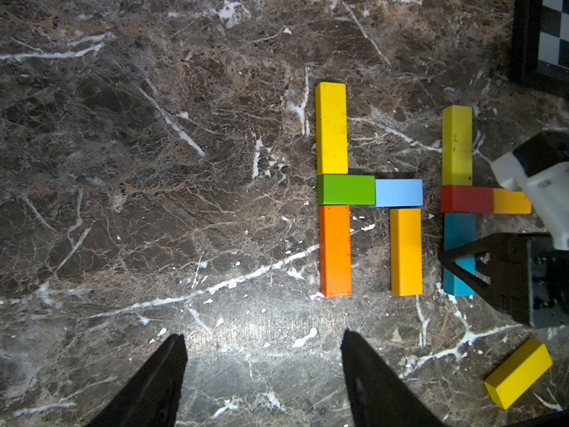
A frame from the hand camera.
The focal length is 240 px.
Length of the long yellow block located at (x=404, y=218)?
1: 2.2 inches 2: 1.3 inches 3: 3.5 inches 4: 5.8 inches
3
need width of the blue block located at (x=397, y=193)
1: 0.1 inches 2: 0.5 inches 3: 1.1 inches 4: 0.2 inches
3
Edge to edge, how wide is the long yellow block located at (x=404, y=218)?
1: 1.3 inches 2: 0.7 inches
1
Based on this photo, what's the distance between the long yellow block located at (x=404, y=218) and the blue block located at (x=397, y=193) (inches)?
1.1 inches.
